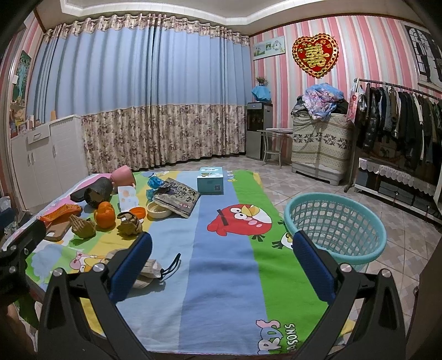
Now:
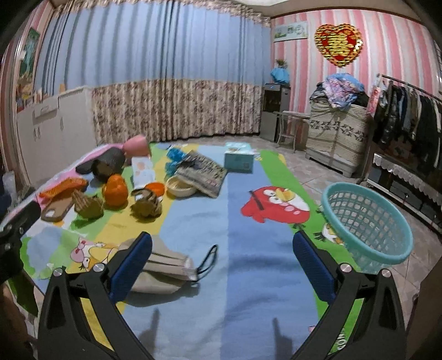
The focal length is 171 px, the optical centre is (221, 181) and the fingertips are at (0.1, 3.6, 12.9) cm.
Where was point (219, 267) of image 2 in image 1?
[182, 269]
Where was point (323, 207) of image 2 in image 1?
[284, 218]
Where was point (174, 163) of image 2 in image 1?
[152, 190]
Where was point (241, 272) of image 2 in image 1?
[200, 274]
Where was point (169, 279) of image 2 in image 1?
[141, 277]
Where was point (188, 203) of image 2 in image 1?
[164, 223]
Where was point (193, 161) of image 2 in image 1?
[168, 187]
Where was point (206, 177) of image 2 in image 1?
[179, 200]
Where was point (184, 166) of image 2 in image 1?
[161, 192]
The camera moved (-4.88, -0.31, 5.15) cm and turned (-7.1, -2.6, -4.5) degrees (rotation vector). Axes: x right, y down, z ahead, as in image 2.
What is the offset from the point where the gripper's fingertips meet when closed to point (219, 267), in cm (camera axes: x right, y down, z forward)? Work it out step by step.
Same point in image 1: (182, 269)
Lens distortion: too large to triangulate
Estimated depth ≈ 16.9 cm
Right of the camera ≈ -0.2 cm
Down from the camera ≈ 9.3 cm
From the fingertips = (right, down, depth) − fingertips = (-0.2, 9.3, 16.9) − (0.1, 3.6, 12.9) = (-0.3, 5.7, 4.0) cm
If I closed now, would that point be between the fingertips? no
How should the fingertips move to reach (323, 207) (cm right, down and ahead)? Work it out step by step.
Same point in image 1: (284, 218)
Lens distortion: too large to triangulate
Estimated depth ≈ 26.4 cm
Right of the camera ≈ 18.2 cm
Down from the camera ≈ 4.6 cm
From the fingertips = (right, down, depth) − fingertips = (18.2, 4.6, 26.4) − (0.1, 3.6, 12.9) = (18.1, 1.0, 13.5) cm
If I closed now, would that point be between the fingertips? no
